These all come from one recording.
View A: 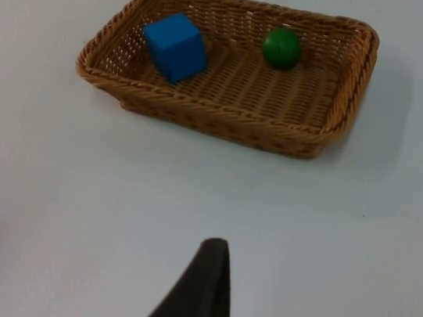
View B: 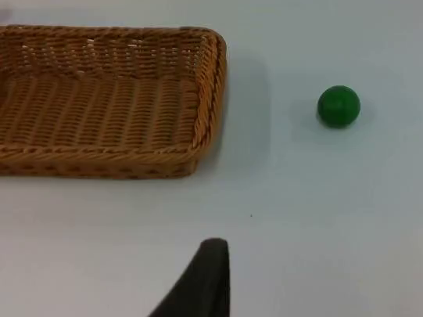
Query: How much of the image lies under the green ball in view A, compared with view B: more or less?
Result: more
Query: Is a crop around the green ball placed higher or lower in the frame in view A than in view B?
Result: higher
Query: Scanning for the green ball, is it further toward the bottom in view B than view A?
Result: yes
